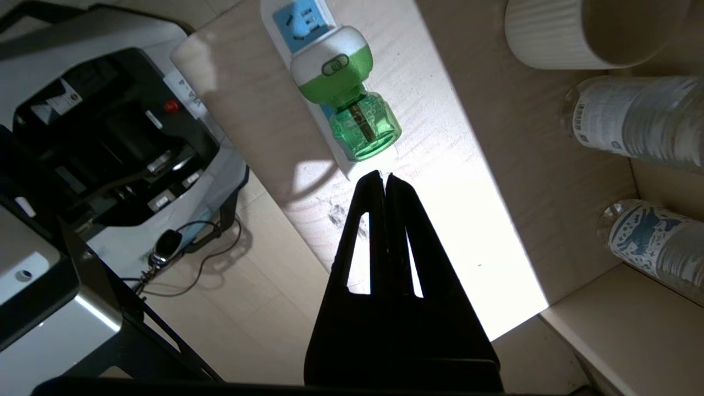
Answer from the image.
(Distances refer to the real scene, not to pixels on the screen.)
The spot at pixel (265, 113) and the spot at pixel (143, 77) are 627 millimetres apart.
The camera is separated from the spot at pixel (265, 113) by 329 millimetres.
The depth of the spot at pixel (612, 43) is 272 millimetres.
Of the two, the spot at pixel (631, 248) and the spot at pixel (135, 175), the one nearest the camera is the spot at pixel (631, 248).
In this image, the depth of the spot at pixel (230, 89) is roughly 314 millimetres.
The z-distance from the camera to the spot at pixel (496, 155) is 381 millimetres.
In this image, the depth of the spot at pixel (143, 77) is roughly 783 millimetres.
